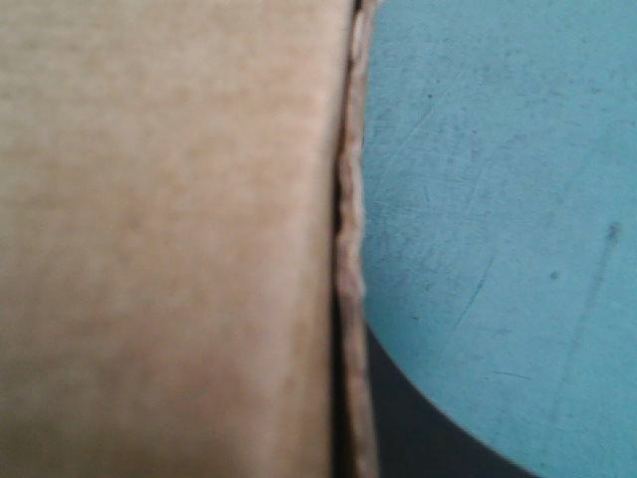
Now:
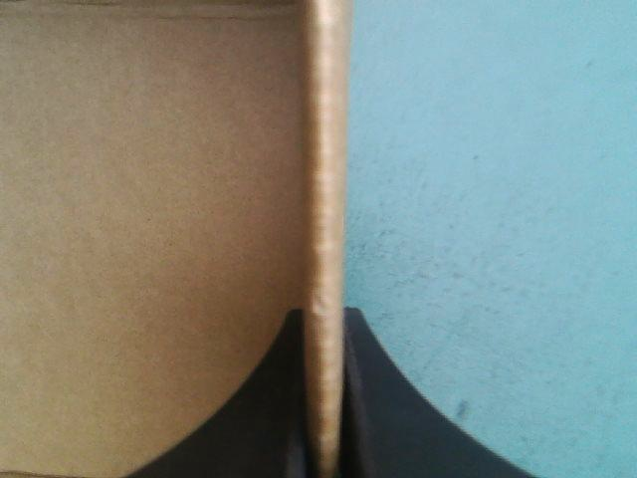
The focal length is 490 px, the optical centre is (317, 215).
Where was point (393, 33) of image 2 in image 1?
out of view
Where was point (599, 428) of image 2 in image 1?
out of view
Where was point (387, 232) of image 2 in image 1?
[510, 52]
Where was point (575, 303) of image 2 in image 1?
out of view
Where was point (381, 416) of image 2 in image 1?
on the gripper
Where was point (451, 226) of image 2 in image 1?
[581, 40]
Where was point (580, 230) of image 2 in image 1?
out of view
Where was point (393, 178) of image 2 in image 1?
out of view
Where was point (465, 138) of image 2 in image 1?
out of view
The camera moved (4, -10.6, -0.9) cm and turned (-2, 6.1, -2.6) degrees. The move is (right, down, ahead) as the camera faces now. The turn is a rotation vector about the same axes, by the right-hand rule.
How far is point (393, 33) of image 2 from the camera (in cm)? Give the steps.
Match in image 1: out of view, so can't triangulate
Depth ≈ 28.6 cm
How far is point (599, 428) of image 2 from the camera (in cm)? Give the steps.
Match in image 1: out of view, so can't triangulate
Depth ≈ 28.9 cm
